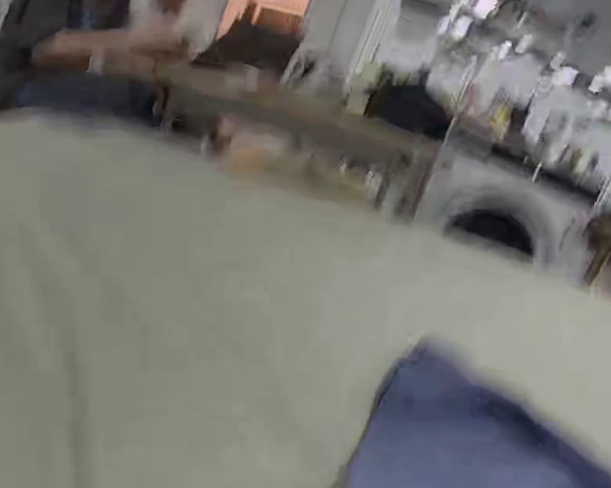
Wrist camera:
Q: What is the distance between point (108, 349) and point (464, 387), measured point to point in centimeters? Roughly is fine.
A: I'd say 34 cm.
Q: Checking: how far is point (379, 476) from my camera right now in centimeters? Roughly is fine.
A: It's about 29 cm away.
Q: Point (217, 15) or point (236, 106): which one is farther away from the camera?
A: Looks like point (217, 15).
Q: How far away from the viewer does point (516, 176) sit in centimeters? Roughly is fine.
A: Its depth is about 131 cm.
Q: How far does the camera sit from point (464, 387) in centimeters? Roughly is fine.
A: The depth is 42 cm.
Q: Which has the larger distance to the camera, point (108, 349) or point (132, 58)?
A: That's point (132, 58).
